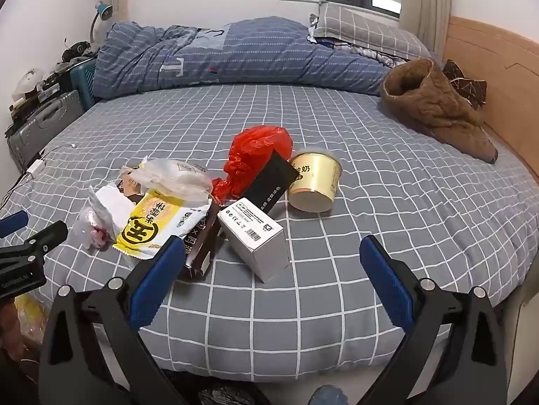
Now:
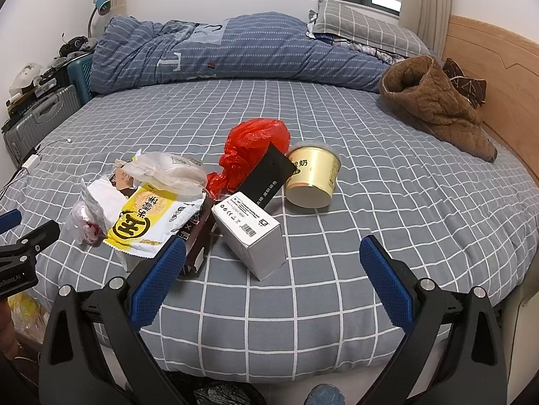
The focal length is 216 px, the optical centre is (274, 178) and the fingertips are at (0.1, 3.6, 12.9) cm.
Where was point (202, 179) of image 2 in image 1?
[208, 185]
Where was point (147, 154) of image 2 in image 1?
[153, 161]
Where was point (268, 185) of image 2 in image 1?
[272, 190]
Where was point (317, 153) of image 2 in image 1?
[319, 159]
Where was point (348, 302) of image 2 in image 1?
[349, 303]
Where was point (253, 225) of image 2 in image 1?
[257, 230]
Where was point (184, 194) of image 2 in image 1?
[190, 200]
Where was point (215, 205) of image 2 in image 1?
[221, 211]
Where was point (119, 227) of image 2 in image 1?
[128, 232]
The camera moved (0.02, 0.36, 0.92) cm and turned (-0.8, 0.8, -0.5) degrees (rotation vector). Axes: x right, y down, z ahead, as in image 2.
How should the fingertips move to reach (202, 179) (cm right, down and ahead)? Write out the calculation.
Same point in image 1: (208, 185)
Lens distortion: small
Without the rotation = (208, 185) rotated by (0.8, -0.8, 0.5) degrees = (205, 181)
Parallax in x = 205 − 202 = 3 px, too small to triangulate
Estimated depth ≈ 26.4 cm
Right of the camera ≈ -9.1 cm
Down from the camera ≈ 0.2 cm
From the fingertips = (right, down, depth) − fingertips = (-9.1, 0.2, 26.4) − (0.1, 3.6, 12.9) = (-9.2, -3.4, 13.5) cm
Between the fingers? no
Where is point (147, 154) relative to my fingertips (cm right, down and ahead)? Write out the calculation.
Same point in image 1: (153, 161)
Lens distortion: too large to triangulate
Estimated depth ≈ 25.0 cm
Right of the camera ≈ -16.9 cm
Down from the camera ≈ -3.2 cm
From the fingertips = (right, down, depth) − fingertips = (-16.9, -3.2, 25.0) − (0.1, 3.6, 12.9) = (-17.0, -6.8, 12.1) cm
Between the fingers? no
